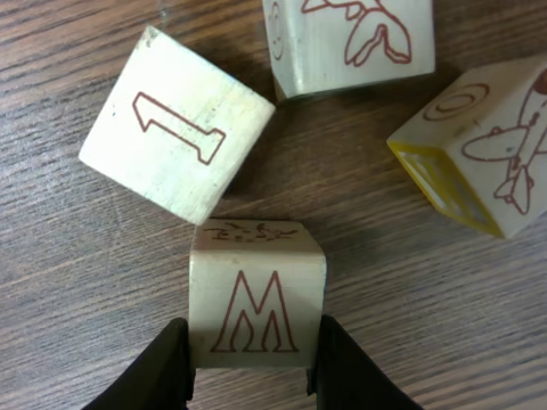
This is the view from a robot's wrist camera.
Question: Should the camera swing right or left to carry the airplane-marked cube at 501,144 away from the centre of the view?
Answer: left

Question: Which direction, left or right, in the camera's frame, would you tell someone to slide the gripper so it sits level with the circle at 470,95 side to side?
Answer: right

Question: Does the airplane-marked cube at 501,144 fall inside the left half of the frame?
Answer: no

